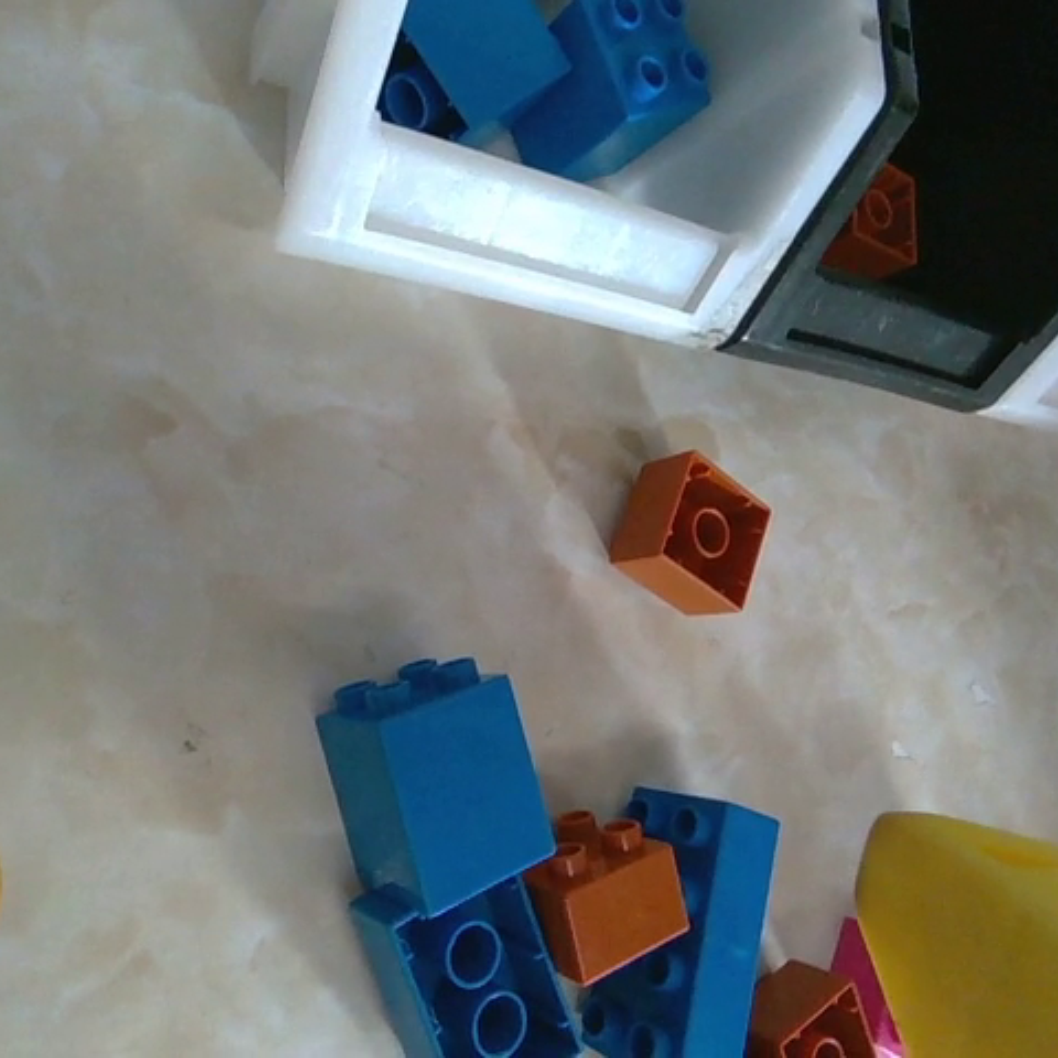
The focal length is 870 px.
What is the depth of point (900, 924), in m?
0.087
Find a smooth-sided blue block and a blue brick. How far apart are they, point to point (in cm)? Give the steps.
Smooth-sided blue block: pixel (466, 979), depth ≈ 17.4 cm
Blue brick: pixel (437, 787), depth ≈ 16.7 cm
Offset across the image ≈ 4.2 cm
Depth offset = 17.4 - 16.7 = 0.7 cm
Distance = sqrt(offset across the image^2 + depth offset^2) = sqrt(4.2^2 + 0.7^2) = 4.3 cm
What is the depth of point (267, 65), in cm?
19.8
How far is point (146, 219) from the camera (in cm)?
18.7
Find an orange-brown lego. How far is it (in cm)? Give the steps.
Location: (691, 530)
Opposite edges: (667, 601), (717, 469)
Size in pixels = sqrt((717 - 667)^2 + (601 - 469)^2) = 141 px
Physical size ≈ 3.7 cm
Depth = focal length * physical size / size in pixels = 870 * 3.7 / 141 = 22.8 cm
